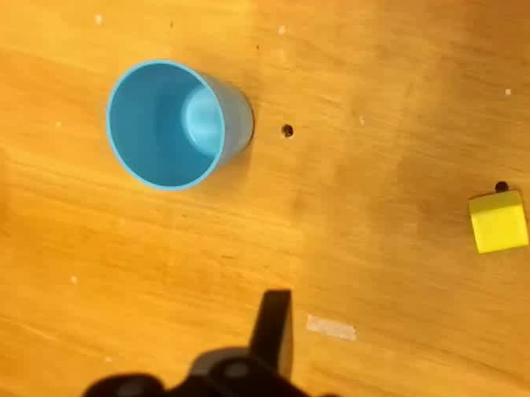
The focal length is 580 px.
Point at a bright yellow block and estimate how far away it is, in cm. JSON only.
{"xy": [495, 209], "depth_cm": 34.5}
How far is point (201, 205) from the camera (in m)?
0.458
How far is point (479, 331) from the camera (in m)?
0.438
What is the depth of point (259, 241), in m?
0.456
